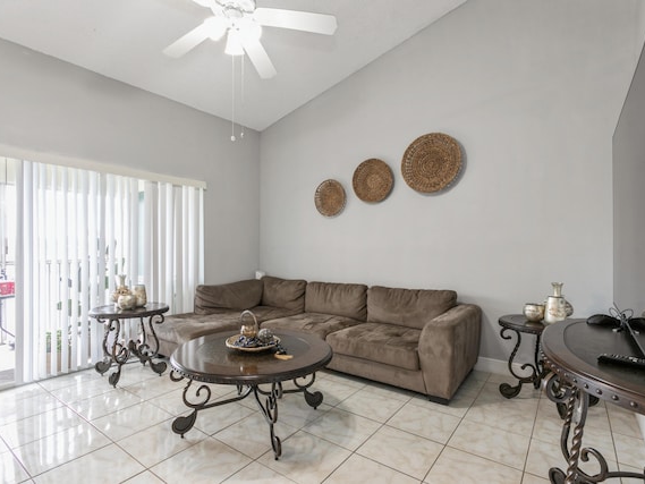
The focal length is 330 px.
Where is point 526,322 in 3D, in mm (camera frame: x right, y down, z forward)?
(1545, 612, 2579)

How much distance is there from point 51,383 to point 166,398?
1111 millimetres

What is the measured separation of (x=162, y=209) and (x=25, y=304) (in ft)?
4.84

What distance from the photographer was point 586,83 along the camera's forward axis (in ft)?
9.05

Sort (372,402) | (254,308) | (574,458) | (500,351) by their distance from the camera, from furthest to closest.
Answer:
1. (254,308)
2. (500,351)
3. (372,402)
4. (574,458)

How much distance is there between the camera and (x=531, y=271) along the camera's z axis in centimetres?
298

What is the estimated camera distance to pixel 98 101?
10.2 ft

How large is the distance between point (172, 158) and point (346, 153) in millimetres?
2024

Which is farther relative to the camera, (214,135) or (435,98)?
(214,135)

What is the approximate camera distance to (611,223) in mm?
2675

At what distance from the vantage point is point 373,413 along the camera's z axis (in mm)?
2369

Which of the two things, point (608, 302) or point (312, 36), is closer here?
point (608, 302)

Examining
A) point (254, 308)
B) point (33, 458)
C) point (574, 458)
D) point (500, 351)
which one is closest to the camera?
point (574, 458)

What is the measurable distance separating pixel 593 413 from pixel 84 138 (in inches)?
185

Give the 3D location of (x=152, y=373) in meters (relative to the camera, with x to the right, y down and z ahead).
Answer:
(-1.58, 1.22, 3.05)

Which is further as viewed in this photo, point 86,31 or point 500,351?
point 500,351

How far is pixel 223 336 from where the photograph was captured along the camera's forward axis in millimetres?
2498

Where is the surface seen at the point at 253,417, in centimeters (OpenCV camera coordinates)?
(-48, 121, 228)

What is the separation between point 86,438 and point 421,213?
128 inches

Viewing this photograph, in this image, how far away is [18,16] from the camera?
2.39 meters

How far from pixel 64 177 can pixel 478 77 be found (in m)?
3.93

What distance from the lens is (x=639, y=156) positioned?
1680 mm

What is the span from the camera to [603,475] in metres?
1.27
